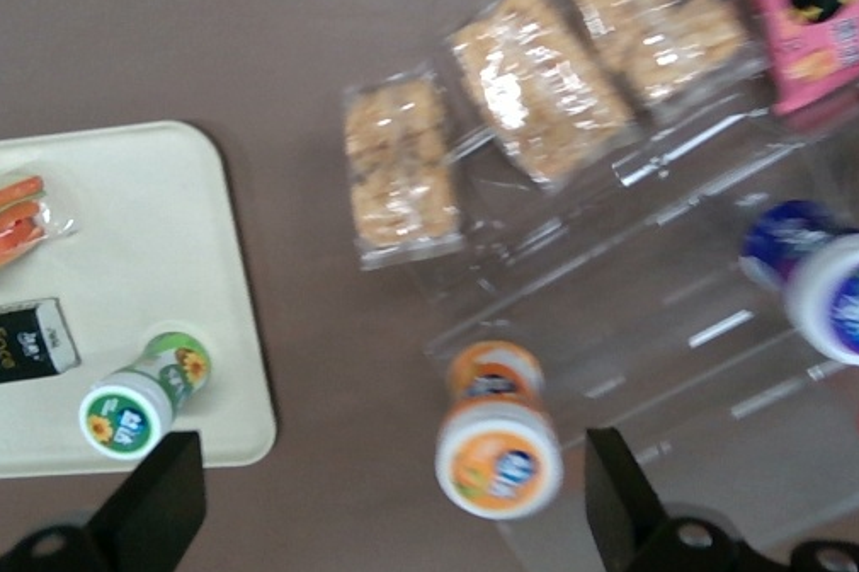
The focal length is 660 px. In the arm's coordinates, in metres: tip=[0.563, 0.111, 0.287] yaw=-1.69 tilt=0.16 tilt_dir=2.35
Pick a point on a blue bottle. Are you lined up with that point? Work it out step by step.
Blue bottle: at (853, 288)
Going straight down, the gripper lands at: (471, 180)
Offset right in the image ≈ 0.165 m
Offset up in the image ≈ -0.010 m
Image right, in the arm's axes = (cos(yaw), sin(yaw)) = (cos(-1.69), sin(-1.69)) = (-0.119, -0.993)
Image up, in the arm's axes = (-sin(yaw), cos(yaw)) = (0.993, -0.119)
Move = offset right * image right + offset up * image up = 0.165 * (-0.119, -0.993) + (-0.010) * (0.993, -0.119) = (-0.030, -0.163) m
Goal = tip + move = (0.563, 0.111) + (-0.030, -0.163) = (0.533, -0.052) m
Length of the move = sqrt((-0.030)^2 + (-0.163)^2) = 0.166 m
Lined up (within 0.02 m)? 0.166 >= 0.02, so no
